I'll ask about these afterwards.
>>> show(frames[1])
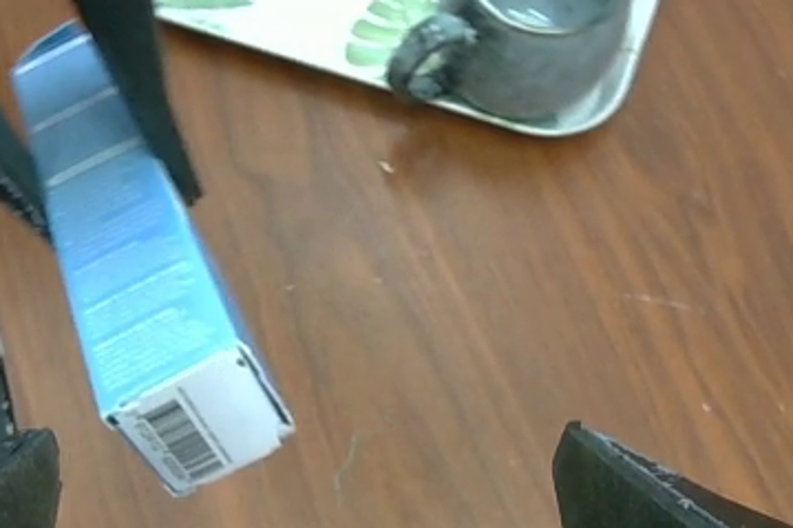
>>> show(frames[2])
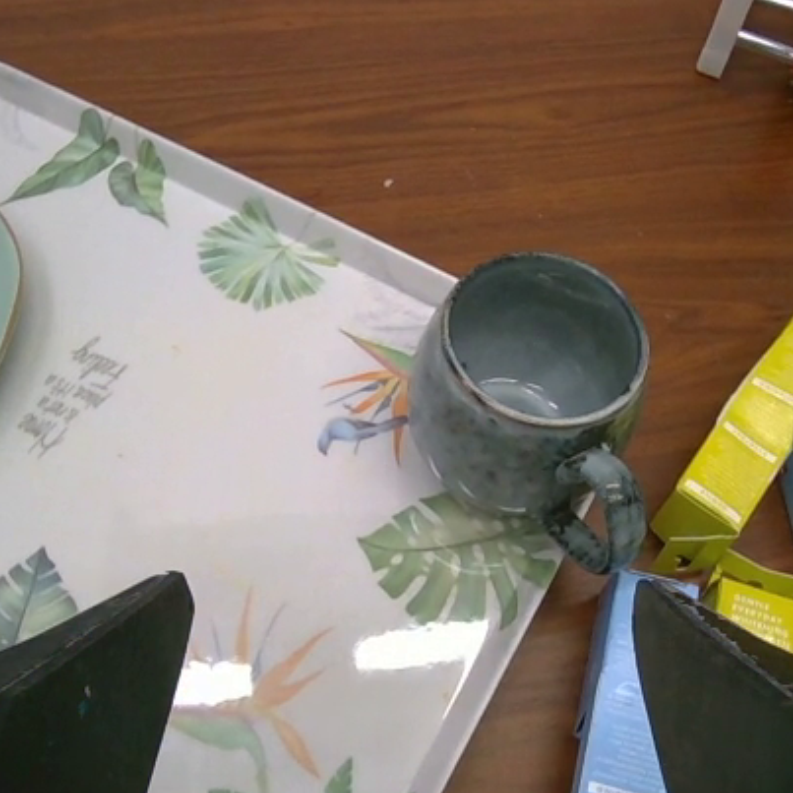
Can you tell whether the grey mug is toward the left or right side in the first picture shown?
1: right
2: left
1
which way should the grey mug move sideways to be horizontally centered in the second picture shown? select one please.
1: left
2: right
1
